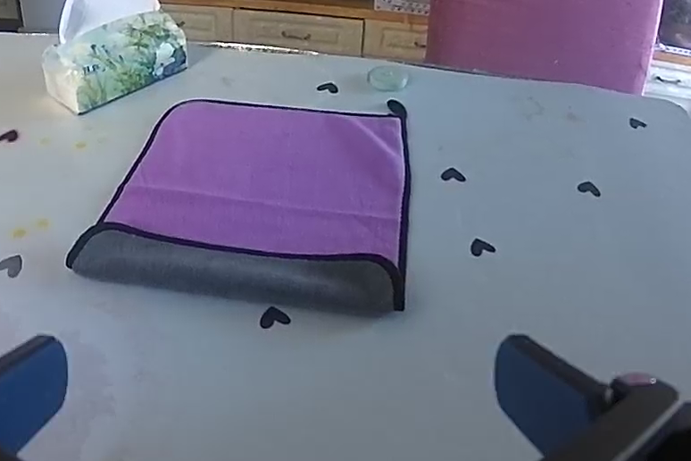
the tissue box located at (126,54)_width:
3.7 inches
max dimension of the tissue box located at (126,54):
7.6 inches
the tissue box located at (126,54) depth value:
32.2 inches
